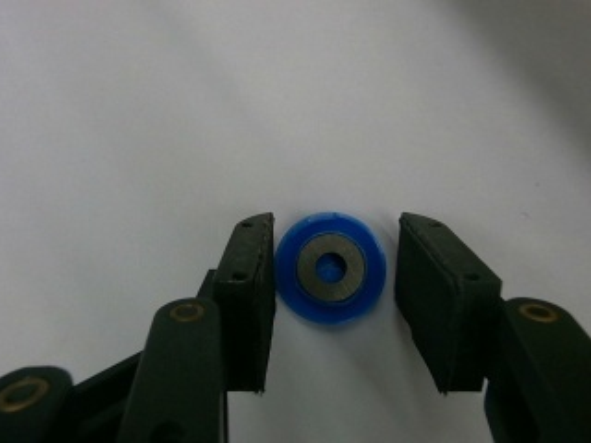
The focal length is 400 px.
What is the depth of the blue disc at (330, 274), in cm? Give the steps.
Physical span ≈ 2.5 cm
Edges: (330, 213), (330, 323)
Span in pixels = 323 − 213 = 110 px
Depth = focal length × physical span ÷ span in pixels = 400 × 2.5 ÷ 110 = 9.1 cm
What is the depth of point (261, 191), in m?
0.117
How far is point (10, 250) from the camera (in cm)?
11.9
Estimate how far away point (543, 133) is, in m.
0.114
